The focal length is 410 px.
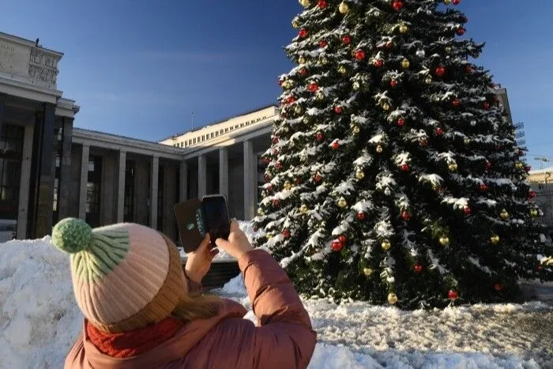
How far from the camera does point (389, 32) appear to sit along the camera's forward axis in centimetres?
842

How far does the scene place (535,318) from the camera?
661 cm

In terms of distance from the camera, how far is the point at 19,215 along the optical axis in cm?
3088

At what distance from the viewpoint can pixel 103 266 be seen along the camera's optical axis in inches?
46.4

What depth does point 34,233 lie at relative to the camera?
28219 millimetres

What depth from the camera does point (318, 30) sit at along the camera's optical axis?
1009cm

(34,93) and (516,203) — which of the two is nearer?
(516,203)

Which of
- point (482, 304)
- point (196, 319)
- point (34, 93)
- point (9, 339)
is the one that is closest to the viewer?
point (196, 319)

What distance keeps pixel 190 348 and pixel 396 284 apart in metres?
6.88

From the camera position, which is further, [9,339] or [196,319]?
[9,339]

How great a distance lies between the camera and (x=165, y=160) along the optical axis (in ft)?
140

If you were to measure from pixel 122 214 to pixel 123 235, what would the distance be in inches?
1538

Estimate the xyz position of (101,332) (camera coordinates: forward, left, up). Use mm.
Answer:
(1308, 561, -473)

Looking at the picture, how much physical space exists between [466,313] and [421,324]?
1.10m

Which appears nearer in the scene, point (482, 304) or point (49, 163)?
point (482, 304)

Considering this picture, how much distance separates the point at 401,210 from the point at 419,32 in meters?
4.24

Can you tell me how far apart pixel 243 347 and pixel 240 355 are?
0.08 feet

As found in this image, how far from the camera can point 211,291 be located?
473 inches

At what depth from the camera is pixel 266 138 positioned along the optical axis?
33688mm

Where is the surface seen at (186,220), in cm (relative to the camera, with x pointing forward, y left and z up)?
(180, 40, -16)

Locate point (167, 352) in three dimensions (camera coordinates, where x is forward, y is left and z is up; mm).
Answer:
(1236, 331, -507)

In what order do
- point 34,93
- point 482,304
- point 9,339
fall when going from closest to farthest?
point 9,339, point 482,304, point 34,93

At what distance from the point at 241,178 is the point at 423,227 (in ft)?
111
